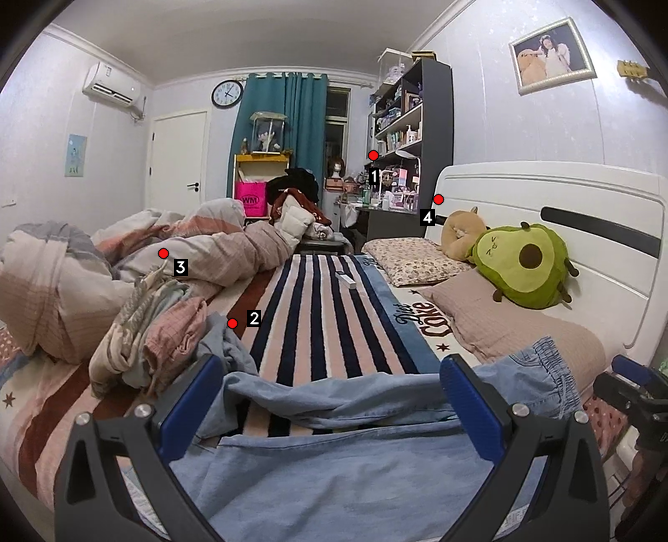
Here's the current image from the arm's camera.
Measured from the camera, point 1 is 2580 millimetres away.
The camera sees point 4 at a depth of 1503 millimetres.
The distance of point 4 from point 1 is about 1398 millimetres.
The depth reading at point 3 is 633 millimetres.
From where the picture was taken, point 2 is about 658 millimetres away.
